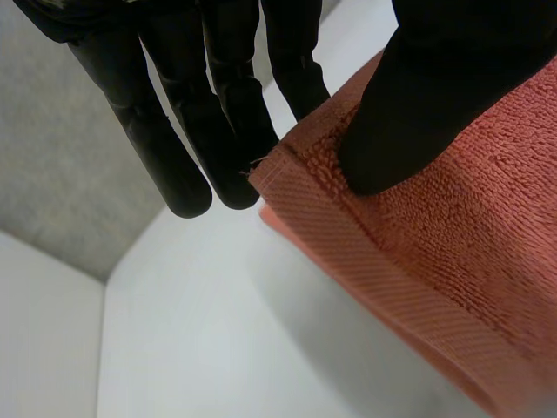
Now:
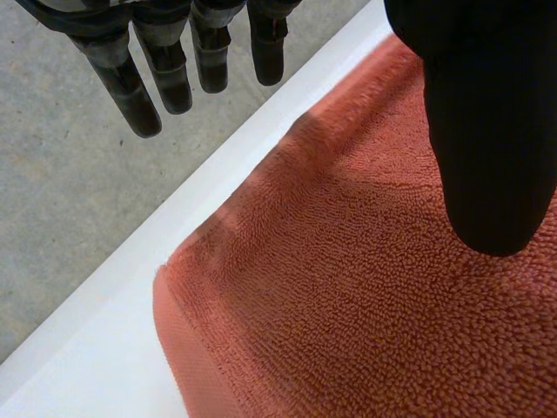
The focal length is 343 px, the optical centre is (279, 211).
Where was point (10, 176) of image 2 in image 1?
[109, 130]
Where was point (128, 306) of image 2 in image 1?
[209, 216]
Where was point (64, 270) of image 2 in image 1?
[150, 199]
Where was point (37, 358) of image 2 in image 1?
[147, 256]
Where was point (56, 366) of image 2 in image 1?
[165, 256]
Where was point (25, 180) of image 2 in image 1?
[118, 133]
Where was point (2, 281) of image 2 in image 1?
[110, 208]
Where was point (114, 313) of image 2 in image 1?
[200, 222]
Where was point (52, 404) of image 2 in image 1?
[173, 273]
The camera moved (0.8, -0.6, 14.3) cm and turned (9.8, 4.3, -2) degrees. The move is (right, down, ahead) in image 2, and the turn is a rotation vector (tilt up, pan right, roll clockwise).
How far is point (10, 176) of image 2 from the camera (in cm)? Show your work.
Same point in image 1: (109, 130)
Lens distortion: small
Corrected for the turn = (109, 130) rotated by (-9.8, -4.3, 2) degrees = (83, 182)
Shift in x = 83 - 10 = 73 px
Pixels from centre = 83 - 279 = -196 px
Depth = (focal length * move right - pixels from centre * move ahead) / shift = (343 * 0.8 - (-196) * 14.3) / 73 = (274.4 - (-2802.8)) / 73 = 3077.2 / 73 = 42.2 cm
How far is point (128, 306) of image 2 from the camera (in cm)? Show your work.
Same point in image 1: (209, 216)
Lens distortion: small
Corrected for the turn = (209, 216) rotated by (-9.8, -4.3, 2) degrees = (179, 273)
Shift in x = 179 - 128 = 51 px
Pixels from centre = 179 - 279 = -100 px
Depth = (focal length * move right - pixels from centre * move ahead) / shift = (343 * 0.8 - (-100) * 14.3) / 51 = (274.4 - (-1430)) / 51 = 1704.4 / 51 = 33.4 cm
